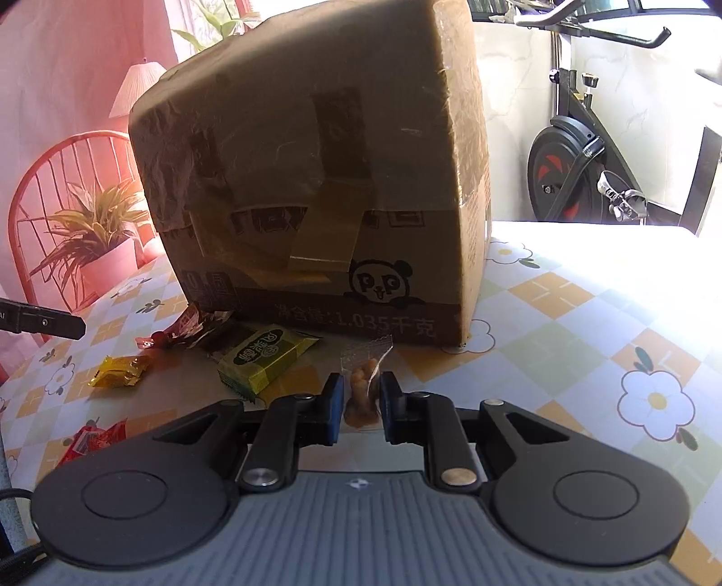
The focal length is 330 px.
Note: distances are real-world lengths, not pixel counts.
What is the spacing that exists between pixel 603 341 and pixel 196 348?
1.082ft

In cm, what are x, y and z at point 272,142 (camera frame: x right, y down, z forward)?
(-5.3, -9.4, 18.5)

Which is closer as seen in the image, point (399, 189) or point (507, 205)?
point (399, 189)

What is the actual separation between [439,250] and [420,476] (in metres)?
0.143

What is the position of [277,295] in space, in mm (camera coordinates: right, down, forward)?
(-64, -1, 260)

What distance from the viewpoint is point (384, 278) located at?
0.685 ft

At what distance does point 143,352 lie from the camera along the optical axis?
0.965ft

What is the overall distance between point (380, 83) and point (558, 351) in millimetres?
191

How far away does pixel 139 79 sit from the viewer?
0.507m

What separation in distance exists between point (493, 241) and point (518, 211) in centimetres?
125.3

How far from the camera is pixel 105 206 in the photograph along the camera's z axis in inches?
20.24

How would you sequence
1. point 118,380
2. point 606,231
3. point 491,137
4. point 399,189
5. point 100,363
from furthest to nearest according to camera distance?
point 491,137
point 606,231
point 100,363
point 118,380
point 399,189

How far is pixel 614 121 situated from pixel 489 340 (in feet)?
4.221

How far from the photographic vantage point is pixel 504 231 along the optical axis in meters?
0.370

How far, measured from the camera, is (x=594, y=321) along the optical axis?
0.667 feet

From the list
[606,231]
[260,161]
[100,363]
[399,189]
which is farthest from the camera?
[606,231]

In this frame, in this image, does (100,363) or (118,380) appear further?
(100,363)

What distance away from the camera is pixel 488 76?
1.093 metres

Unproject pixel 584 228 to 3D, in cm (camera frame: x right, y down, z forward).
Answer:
(28.2, -8.6, 34.7)

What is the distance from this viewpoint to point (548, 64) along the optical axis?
102.9 cm

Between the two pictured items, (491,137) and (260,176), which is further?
(491,137)

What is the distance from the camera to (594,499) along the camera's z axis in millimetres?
41

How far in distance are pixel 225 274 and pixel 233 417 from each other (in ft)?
0.722
